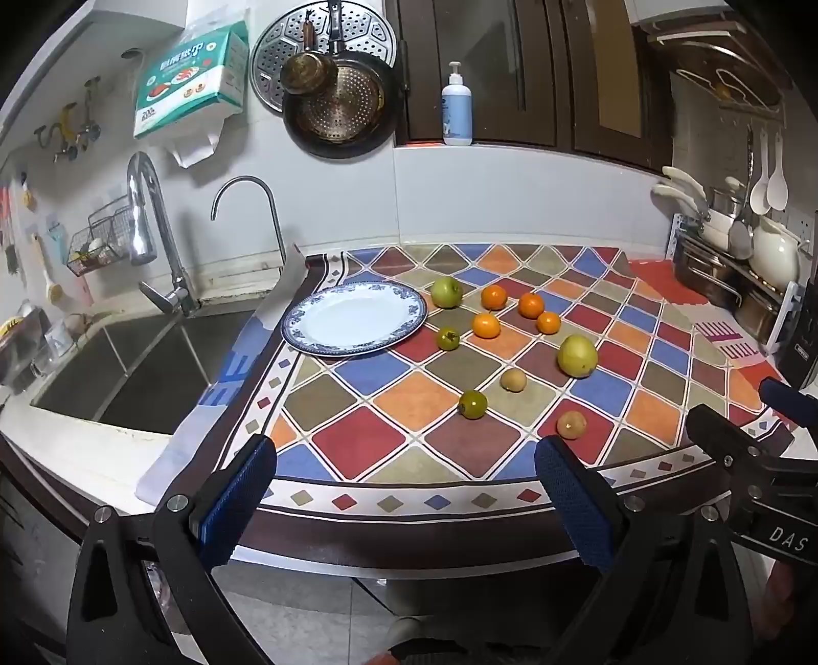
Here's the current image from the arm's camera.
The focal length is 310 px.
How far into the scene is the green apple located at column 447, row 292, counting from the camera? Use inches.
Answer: Roughly 18.1 in.
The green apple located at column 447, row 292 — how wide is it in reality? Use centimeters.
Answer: Roughly 4.8 cm.
